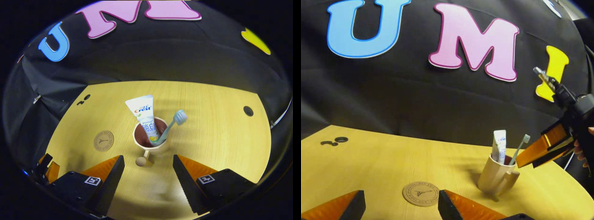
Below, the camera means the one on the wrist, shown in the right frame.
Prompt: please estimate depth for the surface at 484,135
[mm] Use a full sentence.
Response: The camera is separated from the surface at 484,135 by 649 millimeters.

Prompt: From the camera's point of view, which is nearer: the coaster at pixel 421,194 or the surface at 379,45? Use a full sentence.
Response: Of the coaster at pixel 421,194 and the surface at 379,45, the shallower in depth is the coaster at pixel 421,194.

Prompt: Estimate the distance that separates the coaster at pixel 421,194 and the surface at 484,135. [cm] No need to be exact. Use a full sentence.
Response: The distance separating the coaster at pixel 421,194 and the surface at 484,135 is roughly 44 centimeters.

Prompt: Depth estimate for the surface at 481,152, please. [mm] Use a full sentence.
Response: The camera sees the surface at 481,152 at a depth of 573 millimeters.

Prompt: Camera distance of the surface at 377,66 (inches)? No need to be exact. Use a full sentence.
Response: In camera coordinates, the surface at 377,66 has a depth of 18 inches.

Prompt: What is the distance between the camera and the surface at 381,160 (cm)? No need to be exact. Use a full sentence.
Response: The surface at 381,160 sits 37 centimeters from the camera.

